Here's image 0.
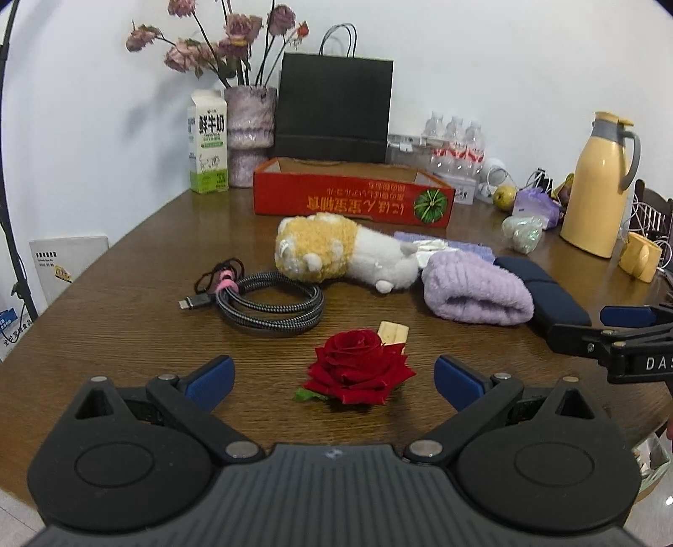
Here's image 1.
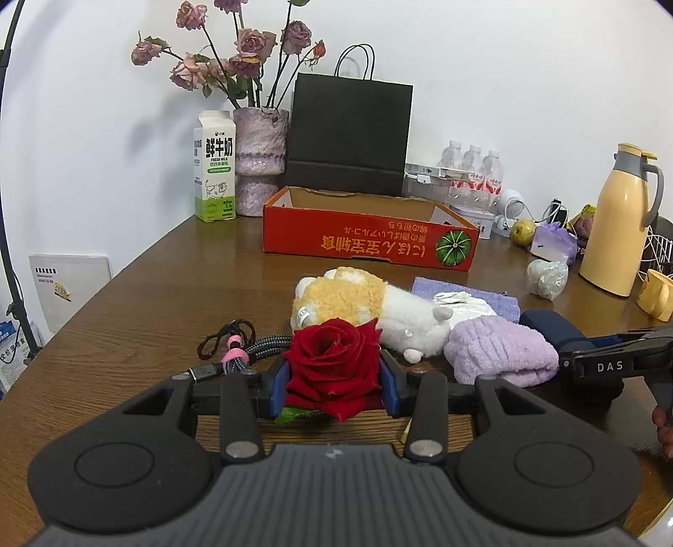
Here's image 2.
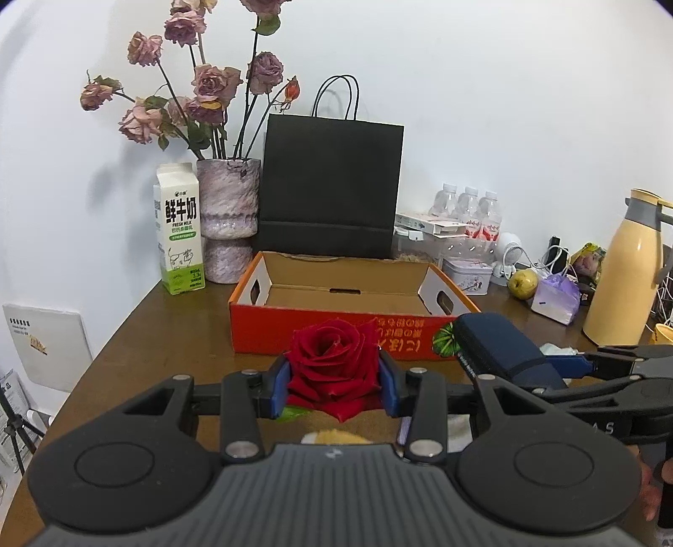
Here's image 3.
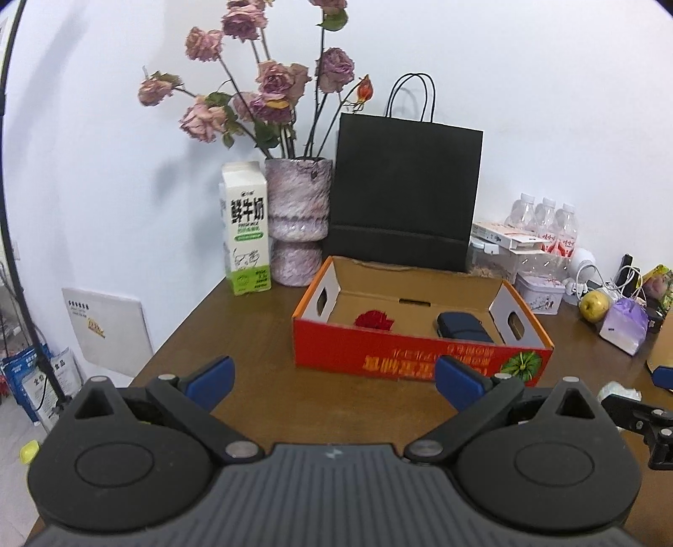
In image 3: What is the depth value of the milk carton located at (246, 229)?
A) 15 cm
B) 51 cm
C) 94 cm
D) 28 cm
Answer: B
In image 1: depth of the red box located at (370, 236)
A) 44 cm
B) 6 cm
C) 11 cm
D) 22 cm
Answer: A
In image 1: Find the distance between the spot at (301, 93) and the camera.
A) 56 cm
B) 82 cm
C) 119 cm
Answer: A
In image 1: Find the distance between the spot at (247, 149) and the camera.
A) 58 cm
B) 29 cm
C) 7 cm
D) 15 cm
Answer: A
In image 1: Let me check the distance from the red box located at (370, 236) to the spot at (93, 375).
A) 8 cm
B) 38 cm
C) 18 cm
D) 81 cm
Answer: B
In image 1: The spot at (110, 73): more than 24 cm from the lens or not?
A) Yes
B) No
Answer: A
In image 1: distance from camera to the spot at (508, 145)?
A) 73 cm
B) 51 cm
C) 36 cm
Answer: A
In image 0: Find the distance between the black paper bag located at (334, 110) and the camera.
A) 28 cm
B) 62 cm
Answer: B
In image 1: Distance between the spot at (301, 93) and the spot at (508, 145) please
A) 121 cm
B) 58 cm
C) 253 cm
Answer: B
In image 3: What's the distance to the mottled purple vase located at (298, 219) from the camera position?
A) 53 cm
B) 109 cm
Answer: A
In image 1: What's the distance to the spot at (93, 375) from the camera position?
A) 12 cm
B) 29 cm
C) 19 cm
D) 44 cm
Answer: C
